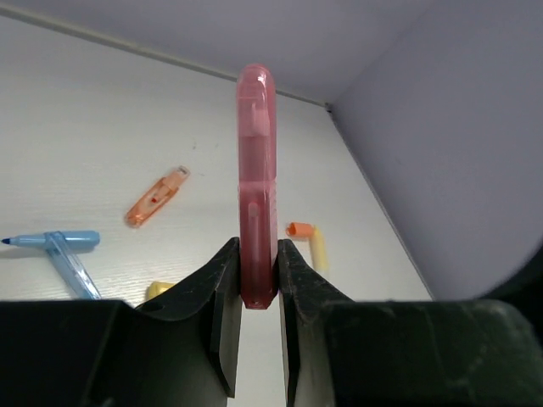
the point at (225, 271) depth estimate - 10 cm.
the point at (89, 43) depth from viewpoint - 50 cm.
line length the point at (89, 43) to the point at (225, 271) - 55 cm.
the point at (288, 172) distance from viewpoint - 63 cm.
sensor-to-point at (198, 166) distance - 50 cm.
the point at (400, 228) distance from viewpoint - 81 cm.
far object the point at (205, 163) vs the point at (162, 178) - The point at (205, 163).
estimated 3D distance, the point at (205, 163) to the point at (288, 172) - 18 cm.
